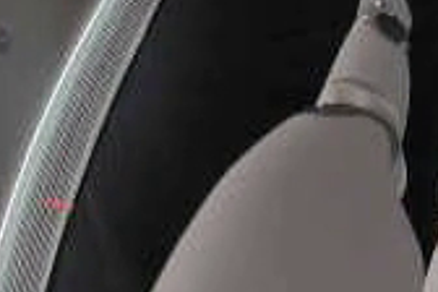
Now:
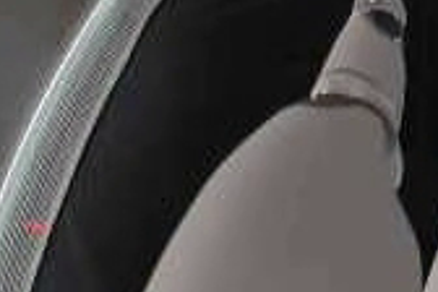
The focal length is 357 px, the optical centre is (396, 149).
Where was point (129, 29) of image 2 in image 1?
[145, 5]
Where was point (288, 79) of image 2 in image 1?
[305, 48]
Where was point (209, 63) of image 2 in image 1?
[226, 35]
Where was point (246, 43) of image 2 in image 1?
[262, 13]
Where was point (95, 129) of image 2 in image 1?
[113, 106]
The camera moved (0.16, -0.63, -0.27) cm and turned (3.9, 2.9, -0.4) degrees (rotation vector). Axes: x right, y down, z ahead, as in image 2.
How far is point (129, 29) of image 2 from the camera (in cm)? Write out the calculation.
In image 1: (145, 5)
Lens distortion: too large to triangulate
Depth by eye ≈ 137.7 cm
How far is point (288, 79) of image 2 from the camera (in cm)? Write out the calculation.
In image 1: (305, 48)
Lens distortion: too large to triangulate
Depth by eye ≈ 97.7 cm
